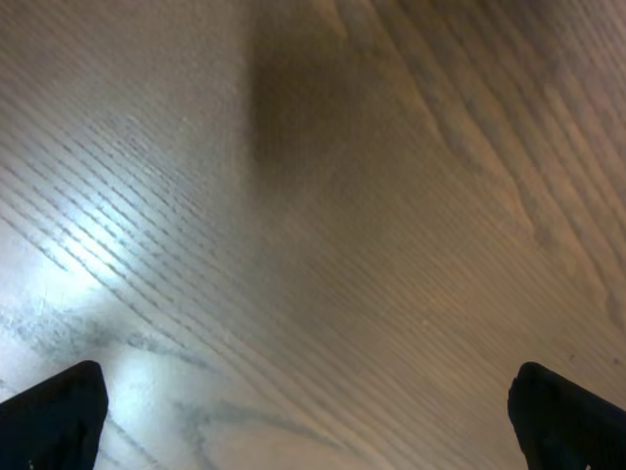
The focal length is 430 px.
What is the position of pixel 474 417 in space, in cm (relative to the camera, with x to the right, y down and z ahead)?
(11.1, 12.6, 29.3)

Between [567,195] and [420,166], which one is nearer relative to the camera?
[420,166]

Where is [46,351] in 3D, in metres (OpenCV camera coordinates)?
(-0.144, 0.063, 0.224)

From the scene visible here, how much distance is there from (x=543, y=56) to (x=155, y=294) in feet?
0.811

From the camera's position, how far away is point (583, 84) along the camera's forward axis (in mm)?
241

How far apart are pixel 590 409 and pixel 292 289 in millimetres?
179

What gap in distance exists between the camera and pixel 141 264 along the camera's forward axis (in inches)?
8.68

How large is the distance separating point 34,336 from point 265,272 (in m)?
0.126

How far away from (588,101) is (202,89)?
0.709 ft

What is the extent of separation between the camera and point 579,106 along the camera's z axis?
24.4 centimetres

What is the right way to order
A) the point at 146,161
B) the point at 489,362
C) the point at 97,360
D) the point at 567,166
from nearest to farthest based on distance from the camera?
the point at 146,161, the point at 97,360, the point at 567,166, the point at 489,362

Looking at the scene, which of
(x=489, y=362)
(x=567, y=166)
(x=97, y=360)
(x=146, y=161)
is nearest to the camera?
(x=146, y=161)

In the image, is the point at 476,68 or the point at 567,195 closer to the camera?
the point at 476,68

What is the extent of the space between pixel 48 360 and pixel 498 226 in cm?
26.7

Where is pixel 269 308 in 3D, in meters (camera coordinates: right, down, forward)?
(-0.025, 0.042, 0.241)

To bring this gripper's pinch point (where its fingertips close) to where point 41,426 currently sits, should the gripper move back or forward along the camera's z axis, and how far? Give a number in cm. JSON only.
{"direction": "back", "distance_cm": 2.2}

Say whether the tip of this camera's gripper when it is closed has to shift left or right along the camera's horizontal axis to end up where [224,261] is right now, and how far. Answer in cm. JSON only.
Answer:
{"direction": "left", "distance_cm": 4.5}

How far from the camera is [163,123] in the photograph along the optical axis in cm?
20.4

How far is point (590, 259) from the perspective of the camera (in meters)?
0.275

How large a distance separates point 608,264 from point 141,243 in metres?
0.290

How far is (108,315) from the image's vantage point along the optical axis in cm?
22.4

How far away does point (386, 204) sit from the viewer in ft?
0.779

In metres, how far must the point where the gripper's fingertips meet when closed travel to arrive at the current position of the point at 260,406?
0.179

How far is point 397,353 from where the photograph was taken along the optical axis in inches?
10.46

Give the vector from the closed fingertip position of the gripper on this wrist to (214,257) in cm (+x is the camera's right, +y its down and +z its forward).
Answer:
(-5.1, -2.2, 13.2)

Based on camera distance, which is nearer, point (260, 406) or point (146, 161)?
point (146, 161)

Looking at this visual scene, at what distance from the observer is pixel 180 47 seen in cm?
19.7
